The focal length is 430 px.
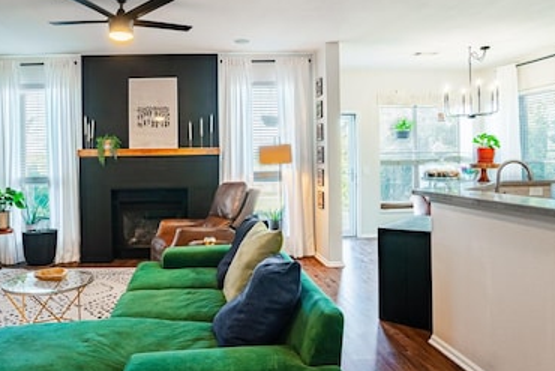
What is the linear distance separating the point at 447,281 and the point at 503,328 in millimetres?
535

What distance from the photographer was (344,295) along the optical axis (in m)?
4.40

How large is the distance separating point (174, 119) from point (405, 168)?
4176 millimetres

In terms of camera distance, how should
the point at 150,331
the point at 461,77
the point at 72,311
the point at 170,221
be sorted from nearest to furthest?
the point at 150,331 → the point at 72,311 → the point at 170,221 → the point at 461,77

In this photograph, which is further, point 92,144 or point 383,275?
point 92,144

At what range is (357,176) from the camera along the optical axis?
7.51 metres

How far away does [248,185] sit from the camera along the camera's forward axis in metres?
5.72

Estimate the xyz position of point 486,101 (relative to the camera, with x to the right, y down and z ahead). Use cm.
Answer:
(214, -90, 490)

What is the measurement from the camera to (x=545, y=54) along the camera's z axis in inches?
255

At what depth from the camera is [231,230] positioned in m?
4.56

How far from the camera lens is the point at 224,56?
18.3 ft

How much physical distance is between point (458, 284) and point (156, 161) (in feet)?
12.4

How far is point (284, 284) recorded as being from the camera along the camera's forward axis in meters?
1.80

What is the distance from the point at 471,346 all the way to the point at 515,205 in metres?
1.02

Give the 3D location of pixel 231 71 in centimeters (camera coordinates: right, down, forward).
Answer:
(-63, -152, 560)

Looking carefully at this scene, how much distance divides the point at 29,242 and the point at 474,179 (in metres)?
6.83

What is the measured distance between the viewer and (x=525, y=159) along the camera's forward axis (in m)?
7.23

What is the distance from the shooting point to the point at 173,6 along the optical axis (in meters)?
3.73

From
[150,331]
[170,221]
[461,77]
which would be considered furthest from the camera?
[461,77]

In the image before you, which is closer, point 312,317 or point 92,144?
point 312,317

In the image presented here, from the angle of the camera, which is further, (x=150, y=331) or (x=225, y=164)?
(x=225, y=164)

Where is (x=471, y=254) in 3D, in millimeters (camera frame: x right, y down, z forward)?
(1144, 406, 2894)

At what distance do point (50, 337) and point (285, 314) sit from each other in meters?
1.10
